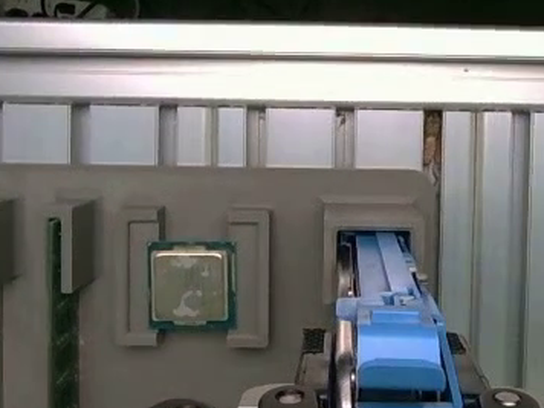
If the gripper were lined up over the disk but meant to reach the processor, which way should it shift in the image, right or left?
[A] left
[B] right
[A]
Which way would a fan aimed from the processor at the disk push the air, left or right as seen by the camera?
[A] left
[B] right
[B]
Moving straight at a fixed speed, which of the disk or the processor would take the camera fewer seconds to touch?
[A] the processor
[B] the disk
[B]
